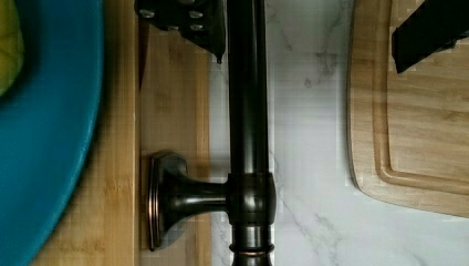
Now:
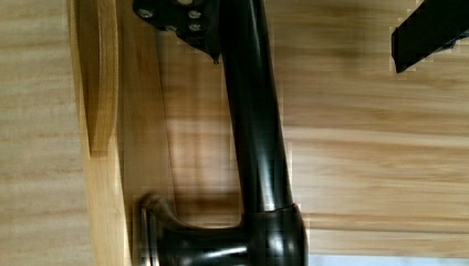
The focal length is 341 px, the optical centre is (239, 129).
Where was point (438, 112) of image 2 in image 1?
out of view
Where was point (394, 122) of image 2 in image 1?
out of view
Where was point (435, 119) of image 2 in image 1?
out of view
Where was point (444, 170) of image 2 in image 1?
out of view
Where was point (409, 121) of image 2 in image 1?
out of view
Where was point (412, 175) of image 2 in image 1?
out of view
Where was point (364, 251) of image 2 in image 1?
out of view
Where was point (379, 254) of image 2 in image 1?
out of view
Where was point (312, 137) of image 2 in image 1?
out of view
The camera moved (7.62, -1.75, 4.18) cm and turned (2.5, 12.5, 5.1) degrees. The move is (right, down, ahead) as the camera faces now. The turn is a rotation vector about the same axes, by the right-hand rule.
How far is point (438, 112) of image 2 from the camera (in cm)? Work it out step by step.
In image 1: out of view, so can't triangulate
Depth ≈ 22.0 cm
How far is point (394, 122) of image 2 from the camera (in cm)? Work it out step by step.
In image 1: out of view, so can't triangulate
Depth ≈ 21.9 cm
